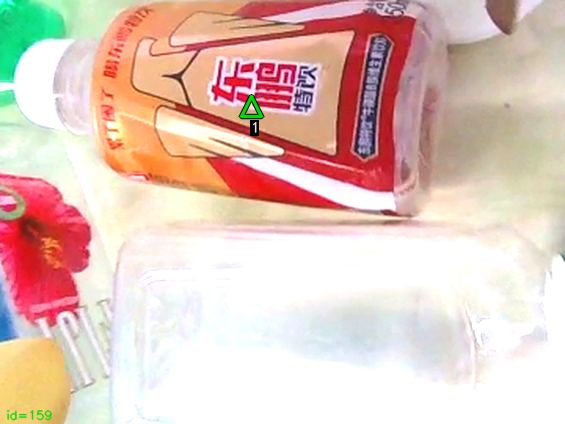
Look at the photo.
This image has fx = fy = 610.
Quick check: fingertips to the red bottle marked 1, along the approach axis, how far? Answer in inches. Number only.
2.9
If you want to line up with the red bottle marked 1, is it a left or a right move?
left
